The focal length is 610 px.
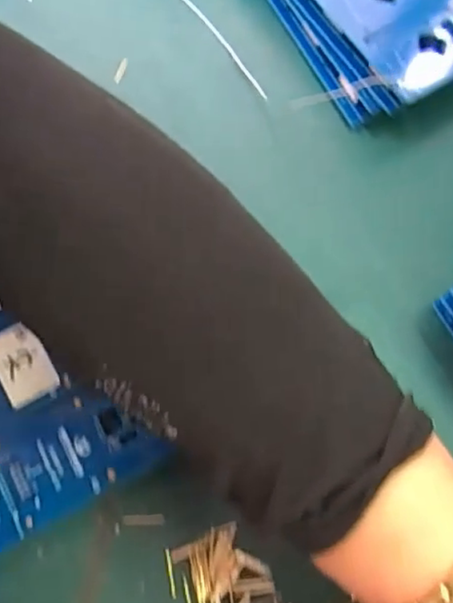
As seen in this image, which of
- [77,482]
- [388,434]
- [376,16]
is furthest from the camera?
[376,16]

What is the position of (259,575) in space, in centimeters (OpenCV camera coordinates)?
(1.4, 10.8, 25.0)

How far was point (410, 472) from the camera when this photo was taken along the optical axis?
0.15 meters

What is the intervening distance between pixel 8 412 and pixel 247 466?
5.00 inches

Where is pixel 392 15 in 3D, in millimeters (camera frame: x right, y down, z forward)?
(86, -147, 301)

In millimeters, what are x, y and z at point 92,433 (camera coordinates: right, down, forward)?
(-52, 51, 247)

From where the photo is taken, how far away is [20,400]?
9.81 inches

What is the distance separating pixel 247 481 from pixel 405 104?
0.21 metres

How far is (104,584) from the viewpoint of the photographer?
247 mm

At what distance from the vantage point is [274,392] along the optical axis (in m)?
0.16

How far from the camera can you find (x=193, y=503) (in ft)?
0.83

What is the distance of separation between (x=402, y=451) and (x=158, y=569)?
0.14 meters

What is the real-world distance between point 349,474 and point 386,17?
0.24 meters

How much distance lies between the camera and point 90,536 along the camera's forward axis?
0.820 feet

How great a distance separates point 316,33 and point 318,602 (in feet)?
0.88

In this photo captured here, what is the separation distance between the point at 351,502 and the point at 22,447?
0.14 meters

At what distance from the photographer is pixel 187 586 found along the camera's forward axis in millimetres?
247

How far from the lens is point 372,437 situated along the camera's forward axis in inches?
6.01

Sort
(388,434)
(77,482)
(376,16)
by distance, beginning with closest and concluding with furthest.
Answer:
(388,434) → (77,482) → (376,16)

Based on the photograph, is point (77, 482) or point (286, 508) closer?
point (286, 508)

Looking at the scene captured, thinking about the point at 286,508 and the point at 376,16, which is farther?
the point at 376,16

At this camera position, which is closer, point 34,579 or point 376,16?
point 34,579

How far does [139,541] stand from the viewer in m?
0.25
